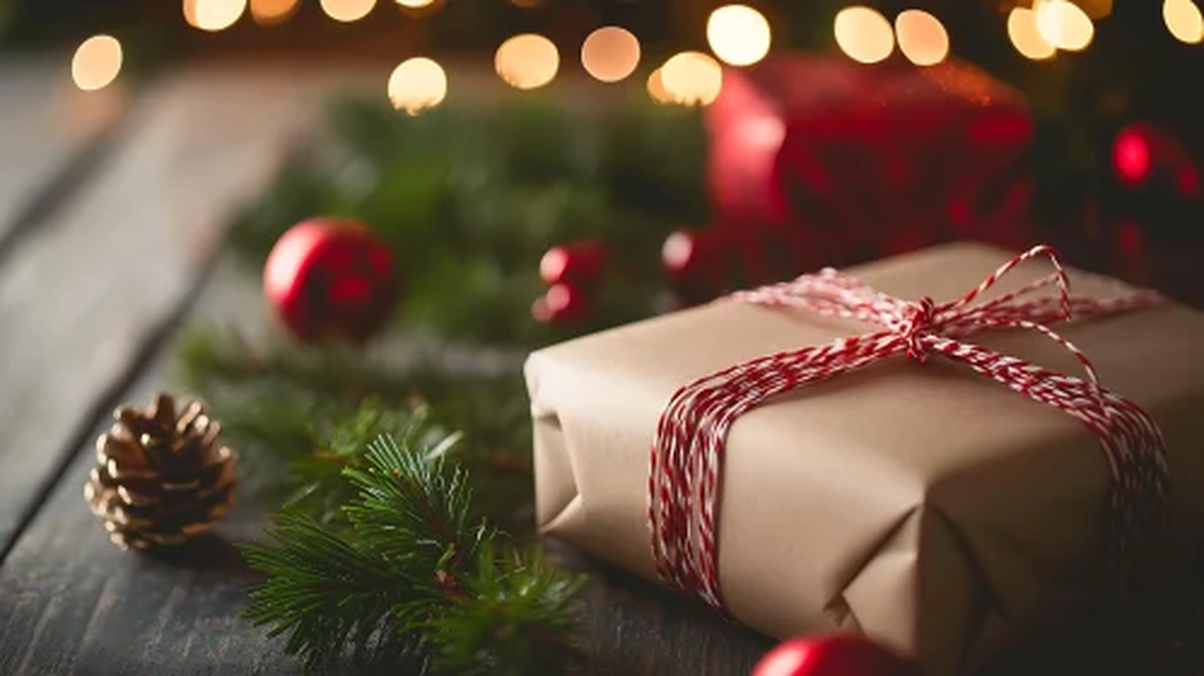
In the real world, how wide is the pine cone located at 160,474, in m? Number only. 0.048
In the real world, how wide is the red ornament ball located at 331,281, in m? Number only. 0.055
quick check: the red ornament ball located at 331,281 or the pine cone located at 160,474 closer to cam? pine cone
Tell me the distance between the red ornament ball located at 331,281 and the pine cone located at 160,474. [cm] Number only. 16.9
